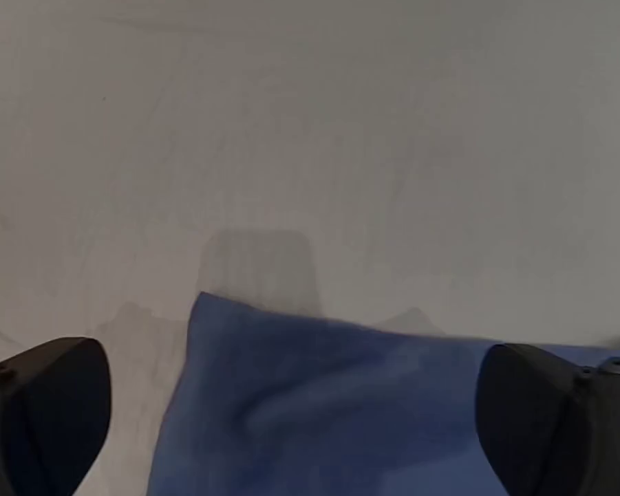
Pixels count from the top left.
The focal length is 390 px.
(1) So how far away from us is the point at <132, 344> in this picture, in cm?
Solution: 14.8 centimeters
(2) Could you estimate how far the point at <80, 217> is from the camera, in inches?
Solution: 6.6 inches
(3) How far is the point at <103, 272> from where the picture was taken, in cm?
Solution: 15.9 centimeters
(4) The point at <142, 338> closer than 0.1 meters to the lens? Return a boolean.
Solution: False
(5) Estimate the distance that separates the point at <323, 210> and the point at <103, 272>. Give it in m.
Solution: 0.104 meters
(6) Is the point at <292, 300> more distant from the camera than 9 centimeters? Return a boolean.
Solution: True
